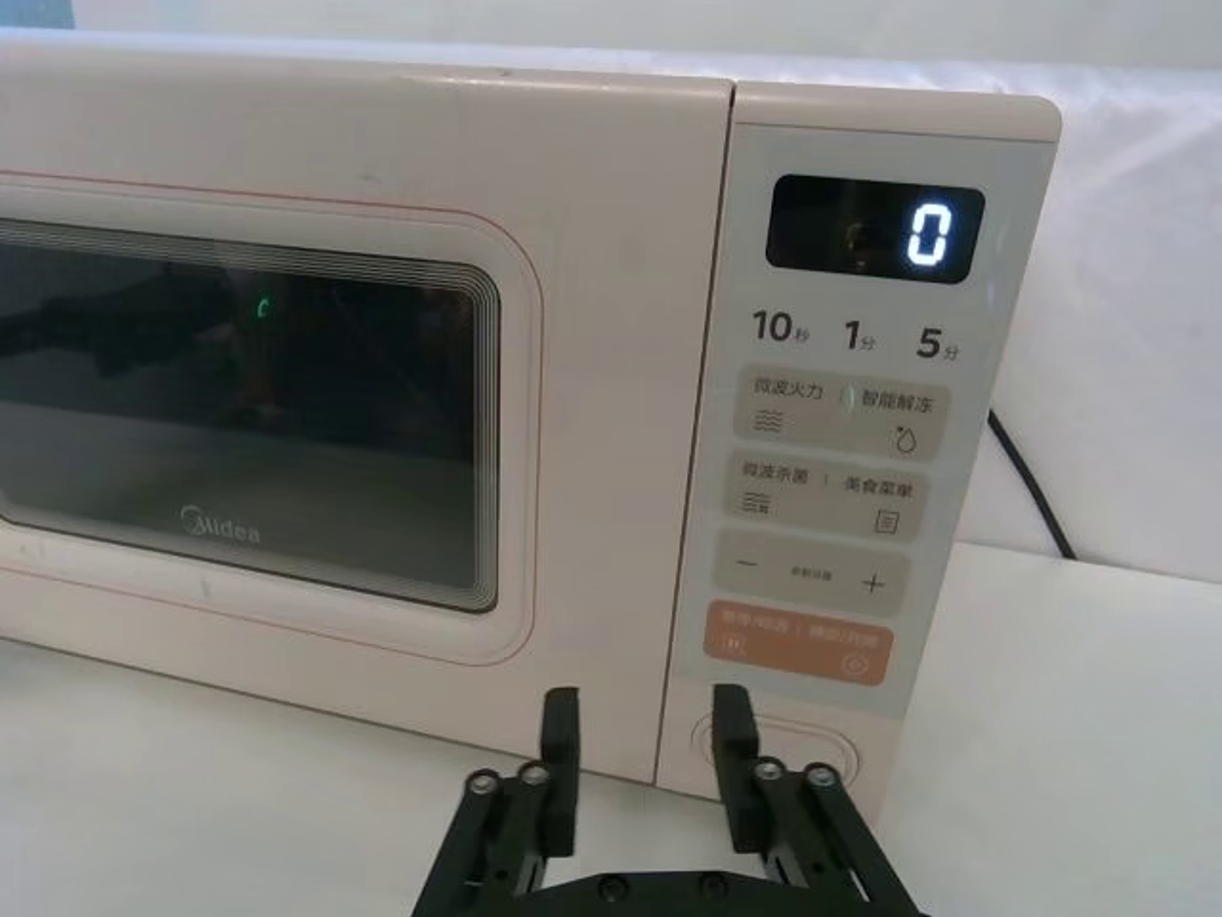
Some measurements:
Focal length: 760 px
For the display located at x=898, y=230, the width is twenty-three millimetres.
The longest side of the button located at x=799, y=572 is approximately fifty-seven millimetres.
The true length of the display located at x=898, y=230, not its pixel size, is fifty-two millimetres.
